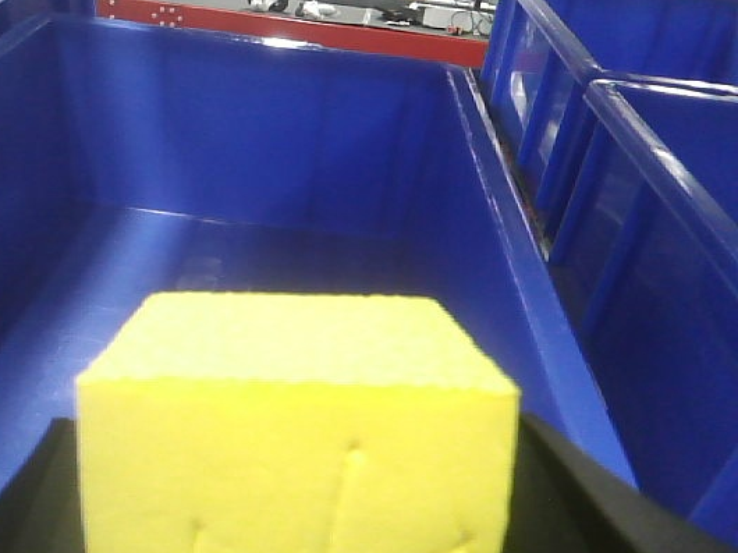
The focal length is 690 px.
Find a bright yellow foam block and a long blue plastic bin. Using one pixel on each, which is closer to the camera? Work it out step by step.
Bright yellow foam block: pixel (293, 452), depth: about 7.6 cm
Long blue plastic bin: pixel (266, 243), depth: about 62.9 cm
Depths: 7.6 < 62.9
Closer: bright yellow foam block
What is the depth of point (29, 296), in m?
0.534
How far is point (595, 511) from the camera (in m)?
0.077
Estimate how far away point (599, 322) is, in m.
0.515
